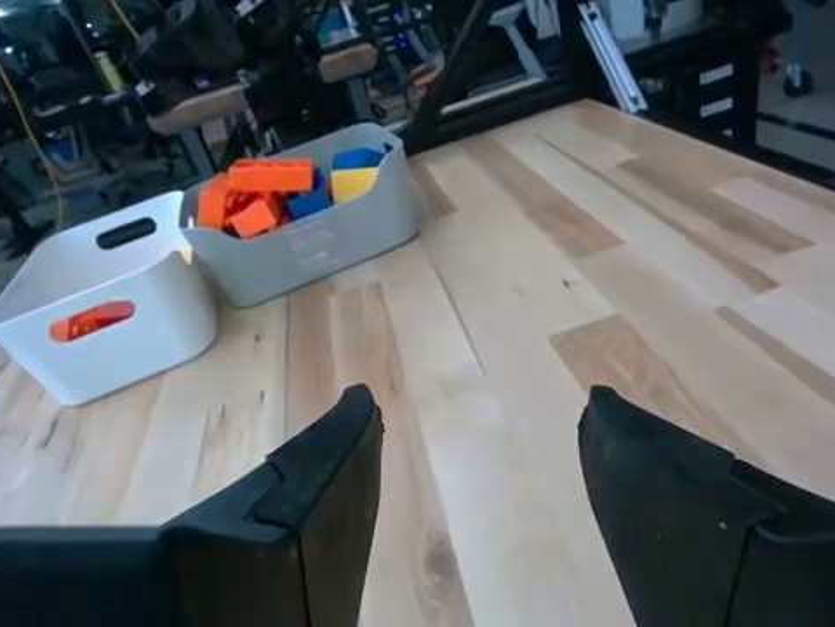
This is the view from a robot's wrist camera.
> Give the straight-line distance between the blue block at (x=307, y=202) and the tool tip. Report lengths in millimetres.
387
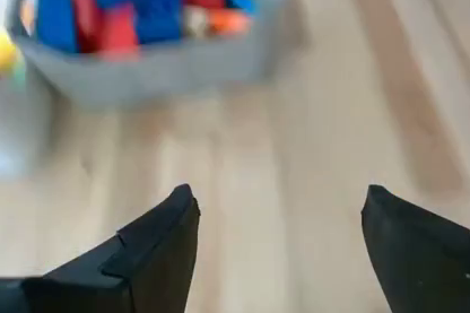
> Give the straight-line distance between the orange block at (x=231, y=22) and the tool tip. Report lengths in millimetres.
224
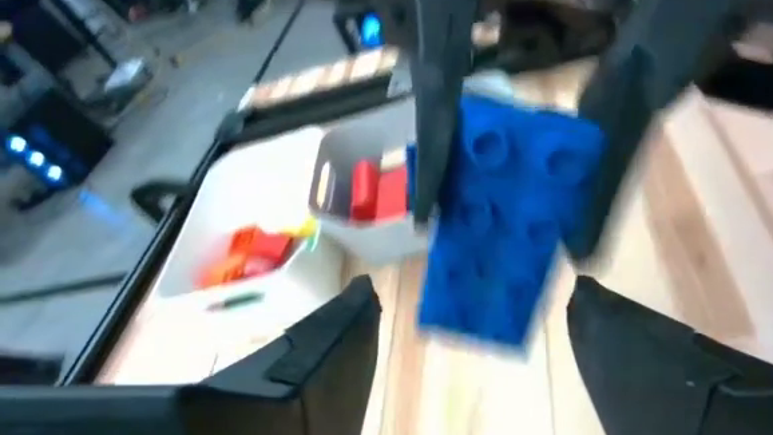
> Give the straight-line distance between the red block at (x=393, y=180) and the tool tip. Report lengths in millimetres.
308
